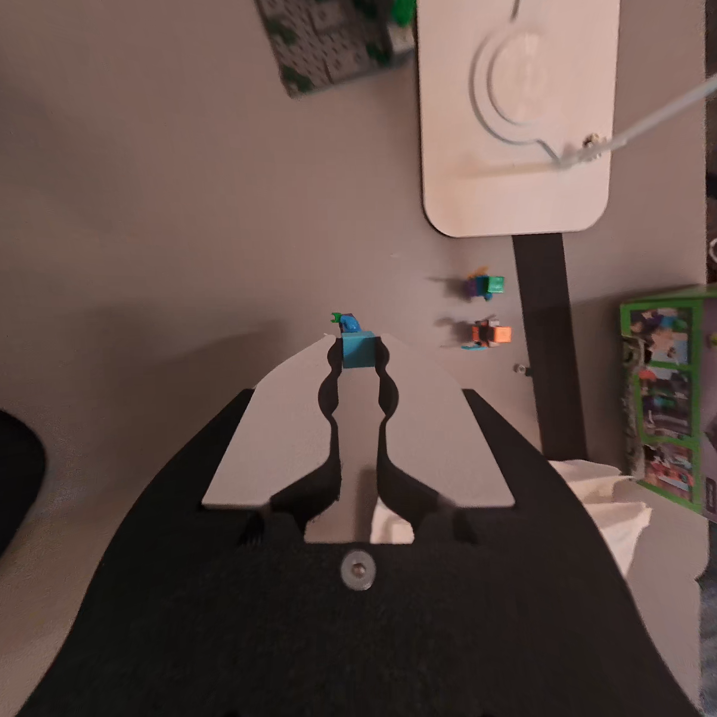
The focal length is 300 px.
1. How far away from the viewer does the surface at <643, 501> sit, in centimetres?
32.9 centimetres.
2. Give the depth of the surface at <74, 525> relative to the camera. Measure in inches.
10.1 inches.
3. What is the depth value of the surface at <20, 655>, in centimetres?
26.8 centimetres.
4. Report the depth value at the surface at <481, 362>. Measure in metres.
0.280 metres.
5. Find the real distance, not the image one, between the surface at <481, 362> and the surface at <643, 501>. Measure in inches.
10.0 inches.
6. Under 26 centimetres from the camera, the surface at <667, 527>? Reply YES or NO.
NO.
